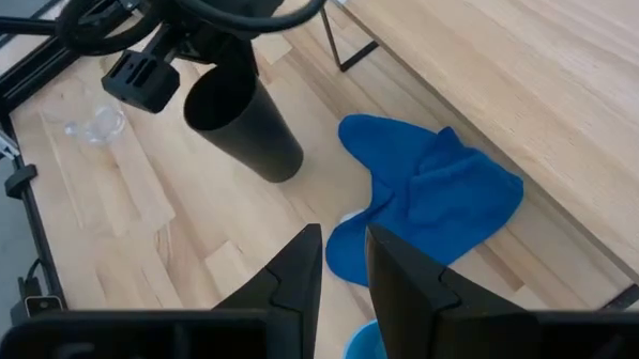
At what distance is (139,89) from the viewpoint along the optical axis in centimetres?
22.3

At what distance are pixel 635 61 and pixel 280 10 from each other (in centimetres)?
45.4

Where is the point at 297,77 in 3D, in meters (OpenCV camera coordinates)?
(-0.032, -0.145, 0.492)

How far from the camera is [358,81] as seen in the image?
0.466 metres

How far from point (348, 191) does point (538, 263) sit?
208mm

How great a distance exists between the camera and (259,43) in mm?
532

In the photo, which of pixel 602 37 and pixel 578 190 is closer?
pixel 578 190

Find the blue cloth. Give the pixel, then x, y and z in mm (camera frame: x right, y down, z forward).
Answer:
(425, 197), at (113, 19, 372)

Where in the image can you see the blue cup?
(363, 349)

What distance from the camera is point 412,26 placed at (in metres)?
0.295

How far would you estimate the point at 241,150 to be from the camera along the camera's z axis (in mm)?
334

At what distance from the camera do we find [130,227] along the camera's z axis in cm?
48.1

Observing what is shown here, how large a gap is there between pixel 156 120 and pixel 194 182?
13.9 centimetres

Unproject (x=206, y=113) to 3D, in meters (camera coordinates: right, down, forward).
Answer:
(-0.109, -0.063, 0.331)

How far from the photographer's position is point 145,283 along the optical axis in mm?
444

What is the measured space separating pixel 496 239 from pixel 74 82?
72.5cm

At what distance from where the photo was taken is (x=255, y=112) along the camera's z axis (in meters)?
0.303

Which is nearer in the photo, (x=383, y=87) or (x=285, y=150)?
(x=285, y=150)

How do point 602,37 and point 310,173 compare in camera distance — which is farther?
point 310,173
